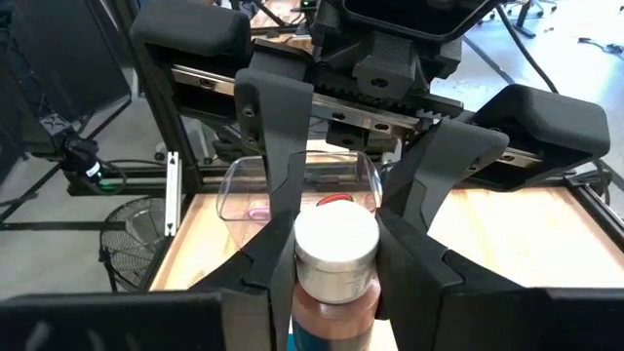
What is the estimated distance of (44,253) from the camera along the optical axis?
5.296 ft

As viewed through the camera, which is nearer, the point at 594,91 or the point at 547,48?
the point at 594,91

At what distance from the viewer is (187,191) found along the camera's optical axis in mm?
646

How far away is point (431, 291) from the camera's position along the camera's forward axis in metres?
0.066

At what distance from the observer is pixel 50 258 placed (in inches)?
62.29

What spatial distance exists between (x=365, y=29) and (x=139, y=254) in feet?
4.080

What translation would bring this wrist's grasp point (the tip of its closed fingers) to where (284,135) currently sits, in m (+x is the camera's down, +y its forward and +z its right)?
(-0.032, 0.006, -0.020)

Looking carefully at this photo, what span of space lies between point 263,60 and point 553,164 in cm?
13.0

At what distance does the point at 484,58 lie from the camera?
324.1 cm

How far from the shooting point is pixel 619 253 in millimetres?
475

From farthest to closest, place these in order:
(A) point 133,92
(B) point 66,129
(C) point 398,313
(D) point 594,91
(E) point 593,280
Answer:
(A) point 133,92 → (D) point 594,91 → (B) point 66,129 → (E) point 593,280 → (C) point 398,313

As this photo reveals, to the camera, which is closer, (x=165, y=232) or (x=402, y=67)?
(x=402, y=67)

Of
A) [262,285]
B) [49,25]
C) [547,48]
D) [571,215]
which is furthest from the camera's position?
[547,48]

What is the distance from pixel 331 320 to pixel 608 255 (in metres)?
0.587

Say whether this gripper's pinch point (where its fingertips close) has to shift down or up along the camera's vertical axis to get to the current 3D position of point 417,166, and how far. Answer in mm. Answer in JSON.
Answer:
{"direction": "up", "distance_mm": 21}

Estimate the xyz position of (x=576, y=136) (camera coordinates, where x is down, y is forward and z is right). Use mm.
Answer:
(-13, 116, 98)

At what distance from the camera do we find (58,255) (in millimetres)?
1595

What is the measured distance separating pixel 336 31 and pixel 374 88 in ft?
0.083

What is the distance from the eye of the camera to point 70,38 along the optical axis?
2584 millimetres

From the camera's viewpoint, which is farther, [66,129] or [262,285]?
[66,129]

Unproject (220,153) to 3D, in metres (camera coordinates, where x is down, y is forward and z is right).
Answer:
(-0.045, 0.712, -0.201)

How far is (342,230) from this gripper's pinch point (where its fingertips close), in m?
0.012

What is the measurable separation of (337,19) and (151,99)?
490 millimetres

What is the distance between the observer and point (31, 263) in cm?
156.9

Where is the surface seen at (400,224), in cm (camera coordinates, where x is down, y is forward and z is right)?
(1.5, 9.2, 2.6)

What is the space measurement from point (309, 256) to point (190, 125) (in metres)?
0.574

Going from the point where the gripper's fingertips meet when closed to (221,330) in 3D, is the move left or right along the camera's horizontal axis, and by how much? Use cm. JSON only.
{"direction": "left", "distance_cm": 2.1}
